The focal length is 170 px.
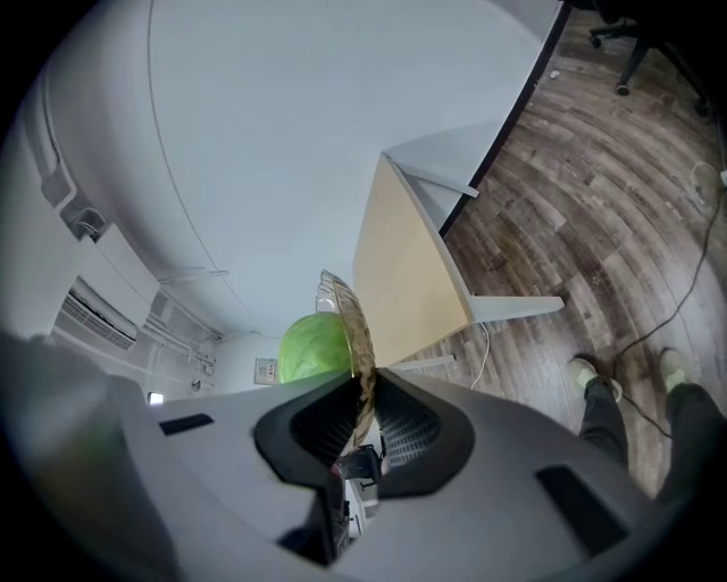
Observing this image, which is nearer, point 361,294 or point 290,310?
point 361,294

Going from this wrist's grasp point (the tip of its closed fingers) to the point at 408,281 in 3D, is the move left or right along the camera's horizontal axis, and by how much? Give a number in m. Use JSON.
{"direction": "right", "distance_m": 0.134}

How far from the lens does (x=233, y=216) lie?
1002 millimetres

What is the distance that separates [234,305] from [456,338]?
2.60 meters

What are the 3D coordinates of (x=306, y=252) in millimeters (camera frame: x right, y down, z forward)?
(-523, -312, 1416)

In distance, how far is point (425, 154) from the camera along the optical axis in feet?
2.71

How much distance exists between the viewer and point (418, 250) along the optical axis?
1.516 feet

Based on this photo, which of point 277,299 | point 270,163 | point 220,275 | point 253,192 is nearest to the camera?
point 270,163

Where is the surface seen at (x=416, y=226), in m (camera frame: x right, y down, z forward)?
(0.145, -0.182, 0.474)

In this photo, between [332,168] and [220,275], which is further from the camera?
[220,275]

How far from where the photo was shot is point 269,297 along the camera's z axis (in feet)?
6.32

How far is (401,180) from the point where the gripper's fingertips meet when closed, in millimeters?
707

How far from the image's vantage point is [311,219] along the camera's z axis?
115.1 centimetres

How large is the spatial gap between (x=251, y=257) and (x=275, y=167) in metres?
0.86

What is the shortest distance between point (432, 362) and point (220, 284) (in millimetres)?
2264

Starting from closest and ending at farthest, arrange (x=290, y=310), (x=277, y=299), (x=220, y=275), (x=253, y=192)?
(x=253, y=192) < (x=220, y=275) < (x=277, y=299) < (x=290, y=310)

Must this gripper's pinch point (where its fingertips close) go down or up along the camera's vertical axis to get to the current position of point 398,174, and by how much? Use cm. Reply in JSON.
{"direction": "up", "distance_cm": 53.2}

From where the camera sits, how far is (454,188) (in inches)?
37.84

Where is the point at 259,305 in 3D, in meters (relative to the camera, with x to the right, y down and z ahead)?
(-1.417, 0.214, 2.049)

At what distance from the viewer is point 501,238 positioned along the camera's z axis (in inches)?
33.83

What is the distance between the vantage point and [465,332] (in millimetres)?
1157

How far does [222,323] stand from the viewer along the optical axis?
7.861 ft

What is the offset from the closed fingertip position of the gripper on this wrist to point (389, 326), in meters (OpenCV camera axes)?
(0.093, 0.093, 0.543)

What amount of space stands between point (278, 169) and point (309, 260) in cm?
80.9

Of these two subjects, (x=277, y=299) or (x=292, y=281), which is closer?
(x=292, y=281)

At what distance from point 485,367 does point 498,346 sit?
18.4cm

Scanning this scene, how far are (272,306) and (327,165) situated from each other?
1879 mm
